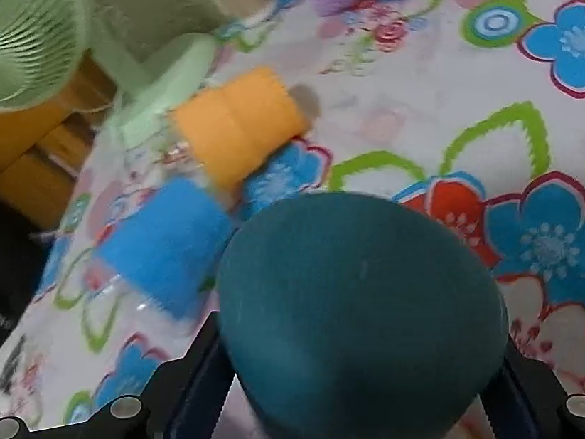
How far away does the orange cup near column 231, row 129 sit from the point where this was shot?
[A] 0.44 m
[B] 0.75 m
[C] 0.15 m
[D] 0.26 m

[D] 0.26 m

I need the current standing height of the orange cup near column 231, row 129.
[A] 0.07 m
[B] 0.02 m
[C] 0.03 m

[A] 0.07 m

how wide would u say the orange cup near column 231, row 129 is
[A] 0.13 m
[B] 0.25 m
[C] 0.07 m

[C] 0.07 m

